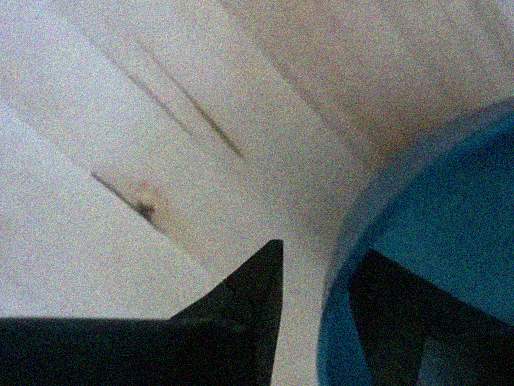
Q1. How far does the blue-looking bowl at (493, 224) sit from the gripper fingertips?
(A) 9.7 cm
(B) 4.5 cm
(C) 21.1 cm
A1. A

